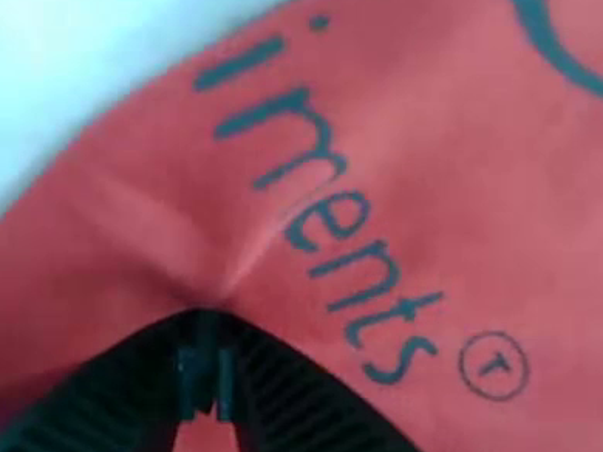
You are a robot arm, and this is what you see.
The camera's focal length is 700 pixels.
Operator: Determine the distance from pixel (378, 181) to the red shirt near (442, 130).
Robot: 14 millimeters
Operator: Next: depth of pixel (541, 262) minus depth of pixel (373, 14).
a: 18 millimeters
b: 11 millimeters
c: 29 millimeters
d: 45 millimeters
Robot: c: 29 millimeters
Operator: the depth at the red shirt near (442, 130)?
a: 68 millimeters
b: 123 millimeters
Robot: b: 123 millimeters
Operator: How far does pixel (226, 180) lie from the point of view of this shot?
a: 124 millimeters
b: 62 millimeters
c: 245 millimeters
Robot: a: 124 millimeters
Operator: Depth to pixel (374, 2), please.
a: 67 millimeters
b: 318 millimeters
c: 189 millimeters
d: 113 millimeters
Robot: d: 113 millimeters
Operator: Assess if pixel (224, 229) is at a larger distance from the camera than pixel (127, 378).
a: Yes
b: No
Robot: a: Yes
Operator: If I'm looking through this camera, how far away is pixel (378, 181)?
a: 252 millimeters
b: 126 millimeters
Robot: b: 126 millimeters
